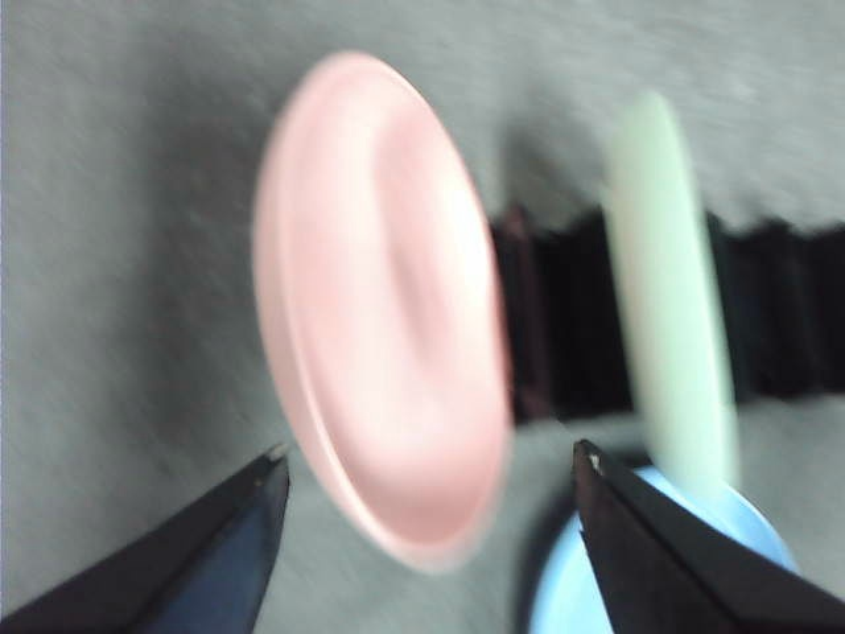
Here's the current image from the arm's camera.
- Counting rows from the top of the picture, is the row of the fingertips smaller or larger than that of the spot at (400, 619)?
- The row number is smaller for the fingertips.
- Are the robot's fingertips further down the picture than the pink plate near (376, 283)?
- Yes.
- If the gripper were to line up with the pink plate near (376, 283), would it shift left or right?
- Confirmed: left.
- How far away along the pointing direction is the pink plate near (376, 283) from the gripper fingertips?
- 5.7 inches or so.
